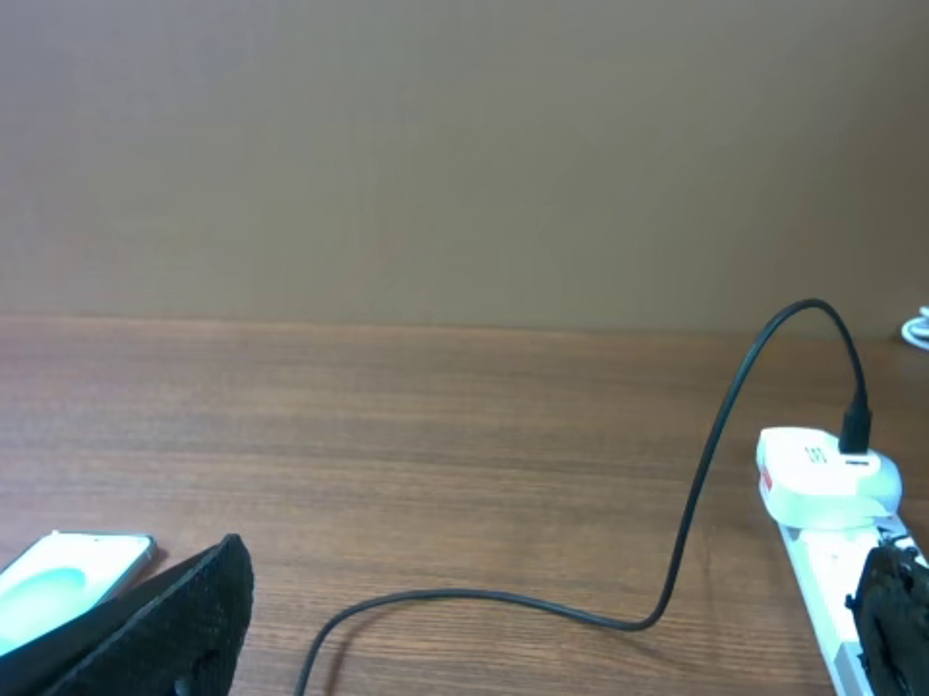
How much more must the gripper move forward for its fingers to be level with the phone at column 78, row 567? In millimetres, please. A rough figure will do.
180 millimetres
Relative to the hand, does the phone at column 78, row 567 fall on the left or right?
Left
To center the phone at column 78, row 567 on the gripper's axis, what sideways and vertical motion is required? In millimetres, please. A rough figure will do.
256 millimetres to the left, 175 millimetres down
